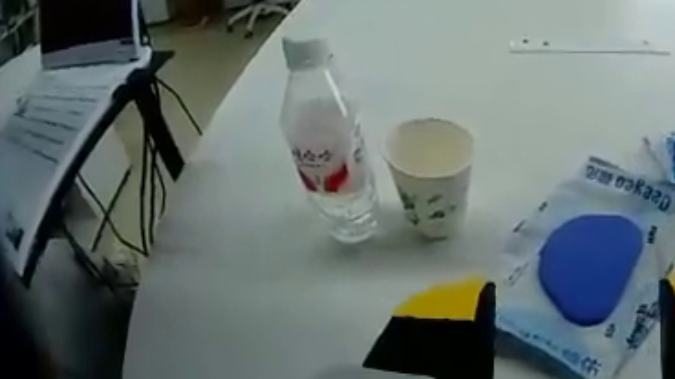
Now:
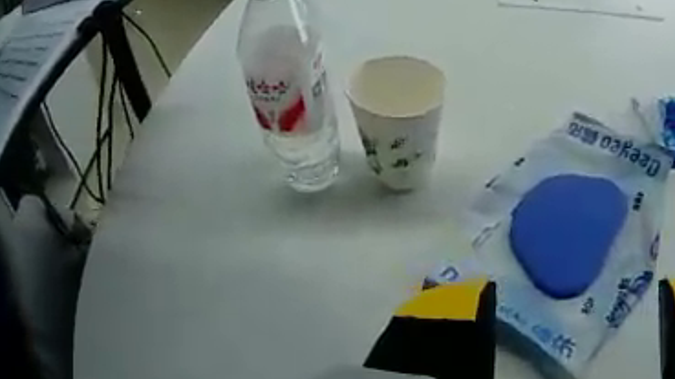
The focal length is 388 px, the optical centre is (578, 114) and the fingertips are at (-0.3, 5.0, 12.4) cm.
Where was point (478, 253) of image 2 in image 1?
[511, 290]
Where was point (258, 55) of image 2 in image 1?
[301, 127]
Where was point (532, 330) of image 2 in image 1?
[562, 354]
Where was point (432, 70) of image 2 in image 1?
[460, 131]
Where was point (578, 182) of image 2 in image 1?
[597, 221]
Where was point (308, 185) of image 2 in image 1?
[350, 237]
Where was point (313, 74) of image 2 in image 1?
[354, 142]
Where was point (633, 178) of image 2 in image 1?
[647, 214]
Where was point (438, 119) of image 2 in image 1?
[468, 175]
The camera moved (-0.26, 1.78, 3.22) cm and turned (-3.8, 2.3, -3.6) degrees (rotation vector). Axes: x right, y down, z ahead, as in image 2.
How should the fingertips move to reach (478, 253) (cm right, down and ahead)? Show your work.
In image 1: (511, 290)
Lens distortion: too large to triangulate
Depth by eye: about 22.5 cm
Right of the camera: about -6.3 cm
Down from the camera: about 8.7 cm
Offset = (right, down, depth) - fingertips = (-6.3, 8.7, 22.5) - (-0.3, 5.0, 12.4) = (-6.0, 3.7, 10.1) cm
If I closed now, would that point be between the fingertips? no
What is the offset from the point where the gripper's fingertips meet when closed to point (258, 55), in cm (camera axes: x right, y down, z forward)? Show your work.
In image 1: (301, 127)
Lens distortion: too large to triangulate
Depth by eye: about 15.9 cm
Right of the camera: about -17.8 cm
Down from the camera: about -3.3 cm
Offset = (right, down, depth) - fingertips = (-17.8, -3.3, 15.9) - (-0.3, 5.0, 12.4) = (-17.5, -8.3, 3.5) cm
If I closed now, would that point be between the fingertips? no
